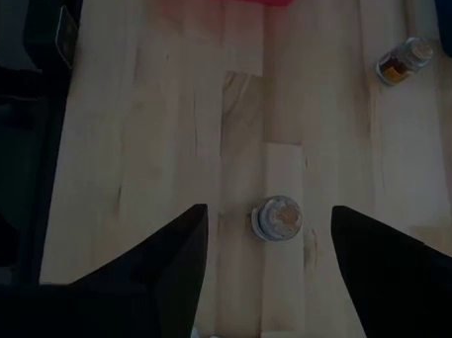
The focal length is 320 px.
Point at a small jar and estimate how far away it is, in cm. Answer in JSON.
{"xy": [405, 60], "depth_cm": 37.1}
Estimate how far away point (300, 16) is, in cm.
40.0
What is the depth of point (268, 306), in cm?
31.2
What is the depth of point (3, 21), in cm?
29.8
